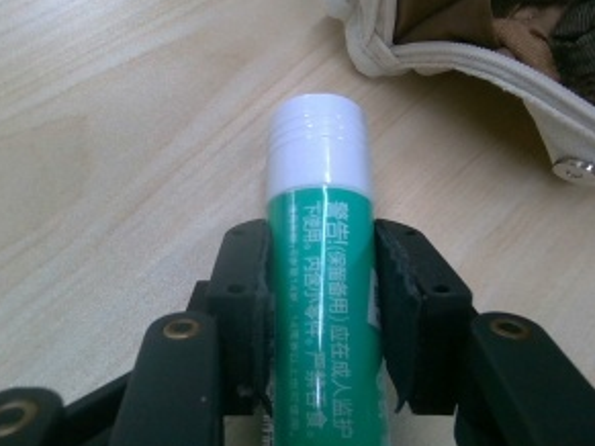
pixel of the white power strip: white power strip not visible
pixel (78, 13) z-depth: 14.3 centimetres
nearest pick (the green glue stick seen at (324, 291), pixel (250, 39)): the green glue stick seen at (324, 291)
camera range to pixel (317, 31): 15.3 centimetres
